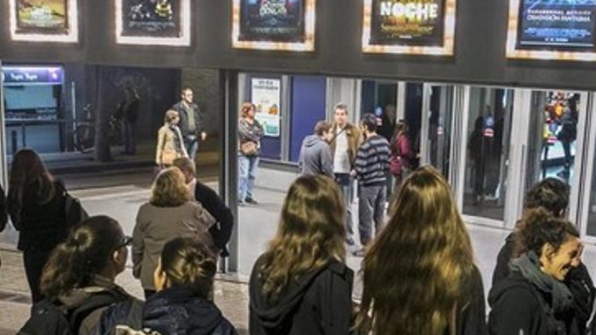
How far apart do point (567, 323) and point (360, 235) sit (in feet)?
22.9

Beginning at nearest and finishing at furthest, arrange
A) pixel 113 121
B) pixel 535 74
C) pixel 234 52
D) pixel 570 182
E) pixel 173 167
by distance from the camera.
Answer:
pixel 173 167 → pixel 535 74 → pixel 234 52 → pixel 570 182 → pixel 113 121

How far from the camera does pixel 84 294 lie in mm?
3378

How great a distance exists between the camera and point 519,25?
7308 mm

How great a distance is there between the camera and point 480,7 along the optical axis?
7501 millimetres

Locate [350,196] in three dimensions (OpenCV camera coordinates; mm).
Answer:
(822, 450, 12400)

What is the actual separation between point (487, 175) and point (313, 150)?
3163mm

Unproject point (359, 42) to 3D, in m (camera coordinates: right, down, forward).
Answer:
(0.62, -1.25, 8.09)

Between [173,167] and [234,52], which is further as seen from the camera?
[234,52]

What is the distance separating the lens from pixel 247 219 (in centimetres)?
1240

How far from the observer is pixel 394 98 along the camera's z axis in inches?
518

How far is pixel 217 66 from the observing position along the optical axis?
8.80 meters

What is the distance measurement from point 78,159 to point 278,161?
733cm

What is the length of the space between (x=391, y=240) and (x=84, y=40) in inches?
279

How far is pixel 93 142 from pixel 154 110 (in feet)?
8.12

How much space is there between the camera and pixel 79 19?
9485mm

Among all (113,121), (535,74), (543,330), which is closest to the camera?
(543,330)

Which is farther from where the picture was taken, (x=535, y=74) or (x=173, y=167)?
(x=535, y=74)

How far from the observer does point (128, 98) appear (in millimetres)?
22115

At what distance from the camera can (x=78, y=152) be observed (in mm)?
21599

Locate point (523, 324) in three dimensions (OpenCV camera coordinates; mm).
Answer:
(966, 674, 3339)

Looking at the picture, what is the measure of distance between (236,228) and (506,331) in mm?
6513
